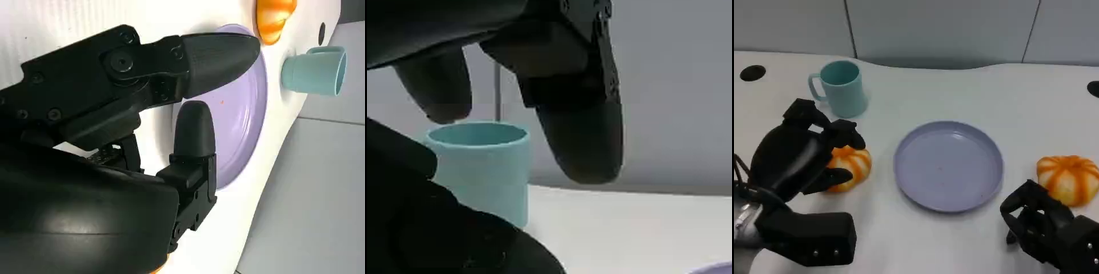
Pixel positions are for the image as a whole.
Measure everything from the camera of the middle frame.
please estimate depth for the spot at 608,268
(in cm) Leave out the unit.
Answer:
37.6
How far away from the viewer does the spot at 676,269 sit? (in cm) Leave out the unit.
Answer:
37.3
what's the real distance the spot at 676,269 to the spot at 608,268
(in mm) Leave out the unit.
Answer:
50
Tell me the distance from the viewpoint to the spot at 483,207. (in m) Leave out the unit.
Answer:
0.355
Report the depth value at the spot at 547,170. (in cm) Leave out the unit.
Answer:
55.6
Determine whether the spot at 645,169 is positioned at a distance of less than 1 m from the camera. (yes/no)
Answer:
yes
